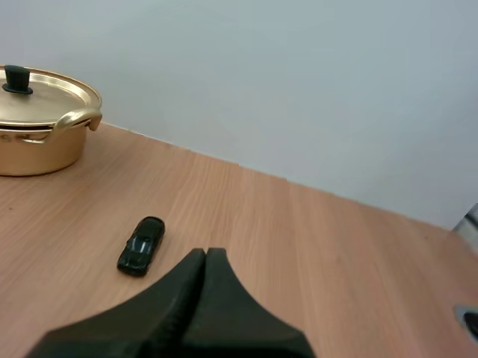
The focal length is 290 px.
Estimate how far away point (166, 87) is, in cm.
44.5
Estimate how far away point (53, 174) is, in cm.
34.1
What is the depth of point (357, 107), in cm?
43.5
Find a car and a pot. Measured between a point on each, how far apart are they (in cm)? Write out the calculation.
Car: at (141, 246), depth ≈ 27.1 cm
Pot: at (39, 124), depth ≈ 28.8 cm
Gap across the image ≈ 16.2 cm
Depth gap = 28.8 − 27.1 = 1.7 cm
Straight-line distance = √(gap across the image² + depth gap²) = √(16.2² + 1.7²) = 16.3 cm
